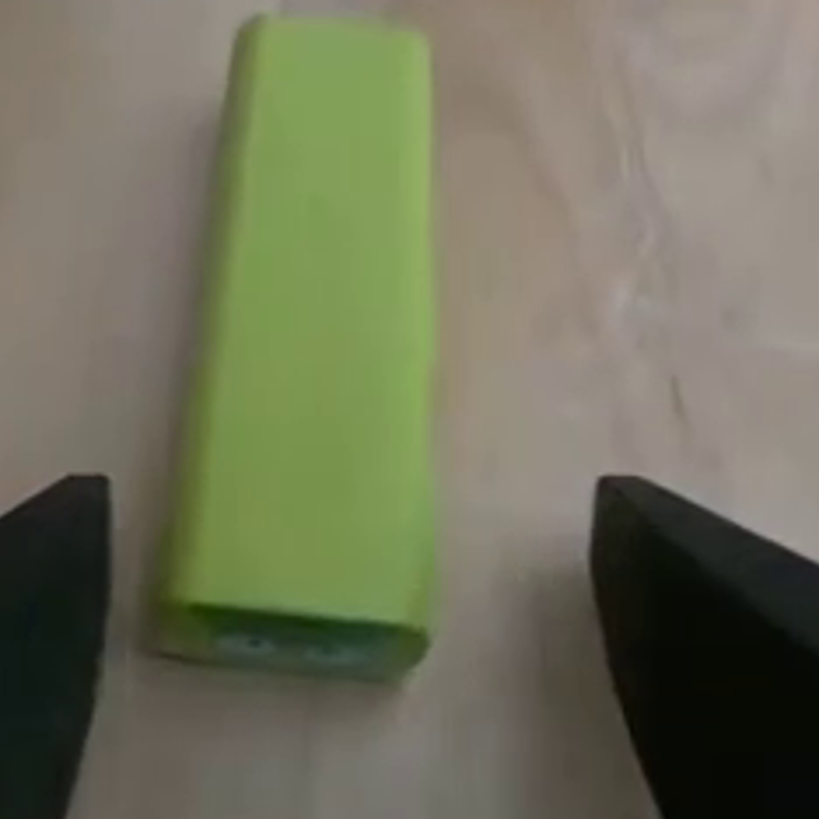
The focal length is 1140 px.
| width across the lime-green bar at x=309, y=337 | 23 millimetres |
